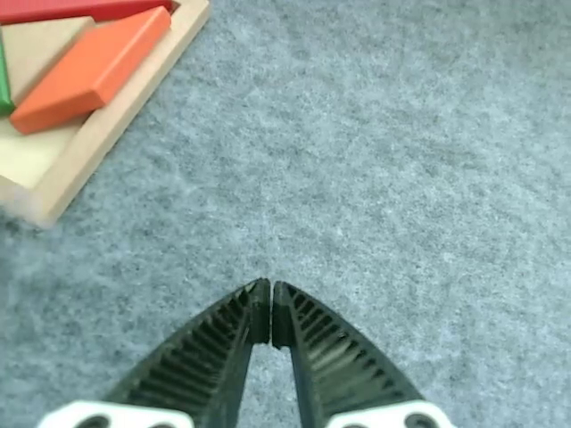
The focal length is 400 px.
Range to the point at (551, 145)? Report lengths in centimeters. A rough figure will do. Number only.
20

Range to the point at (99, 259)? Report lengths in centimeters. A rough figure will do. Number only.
15

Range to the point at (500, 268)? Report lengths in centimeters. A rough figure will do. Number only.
17

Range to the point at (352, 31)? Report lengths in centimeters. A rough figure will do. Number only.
20

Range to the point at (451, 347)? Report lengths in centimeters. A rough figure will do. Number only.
16

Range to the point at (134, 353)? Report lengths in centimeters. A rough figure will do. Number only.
14

